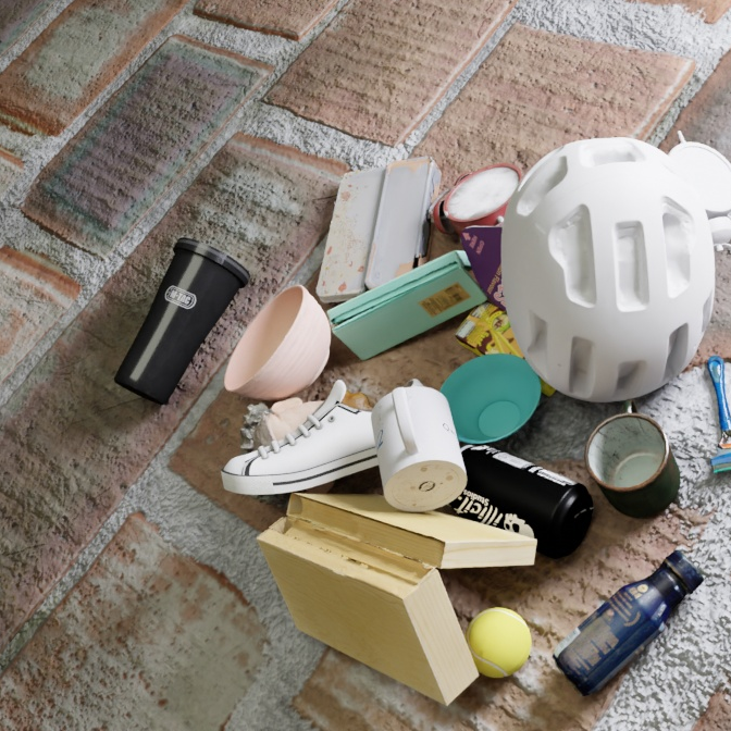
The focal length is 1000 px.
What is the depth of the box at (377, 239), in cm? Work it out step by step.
Edge pixels: (431, 158), (320, 300)
Physical span parallel to the image plane ≈ 24.2 cm
Span in the image = √((431 − 320)² + (300 − 158)²) = 180 px
Distance = focal length × physical span ÷ span in the image = 1000 × 24.2 ÷ 180 = 134.4 cm
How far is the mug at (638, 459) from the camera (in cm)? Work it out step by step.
Edge pixels: (599, 424), (667, 508)
Physical span parallel to the image plane ≈ 11.0 cm
Span in the image = √((667 − 599)² + (508 − 424)²) = 108 px
Distance = focal length × physical span ÷ span in the image = 1000 × 11.0 ÷ 108 = 101.9 cm
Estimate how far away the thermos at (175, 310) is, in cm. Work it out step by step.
Edge pixels: (218, 249), (149, 401)
Physical span parallel to the image plane ≈ 22.1 cm
Span in the image = √((218 − 149)² + (401 − 249)²) = 167 px
Distance = focal length × physical span ÷ span in the image = 1000 × 22.1 ÷ 167 = 132.3 cm
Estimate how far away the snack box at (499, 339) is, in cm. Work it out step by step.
Edge pixels: (457, 328), (554, 391)
Physical span parallel to the image plane ≈ 13.6 cm
Span in the image = √((554 − 457)² + (391 − 328)²) = 116 px
Distance = focal length × physical span ÷ span in the image = 1000 × 13.6 ÷ 116 = 117.2 cm
